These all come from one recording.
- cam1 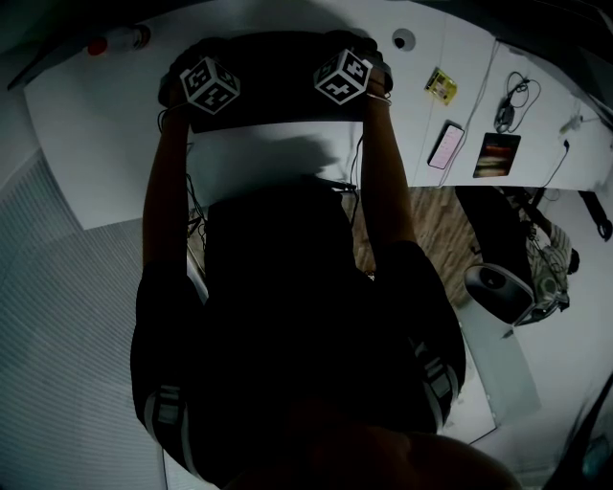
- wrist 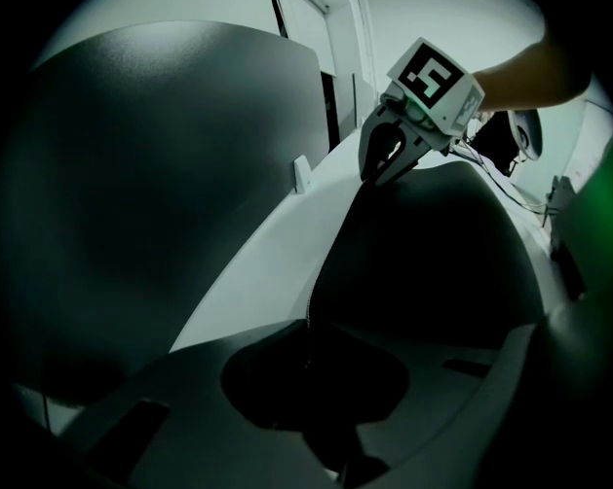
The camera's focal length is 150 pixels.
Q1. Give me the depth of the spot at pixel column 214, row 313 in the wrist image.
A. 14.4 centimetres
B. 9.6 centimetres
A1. A

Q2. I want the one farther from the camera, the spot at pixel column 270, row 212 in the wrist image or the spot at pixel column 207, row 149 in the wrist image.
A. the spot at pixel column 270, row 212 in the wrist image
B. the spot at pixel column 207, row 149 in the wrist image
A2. A

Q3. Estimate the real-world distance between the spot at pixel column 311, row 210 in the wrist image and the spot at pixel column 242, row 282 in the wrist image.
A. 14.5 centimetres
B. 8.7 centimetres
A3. A

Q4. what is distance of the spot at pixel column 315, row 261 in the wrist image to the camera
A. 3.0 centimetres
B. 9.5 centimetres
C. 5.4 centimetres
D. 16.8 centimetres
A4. D

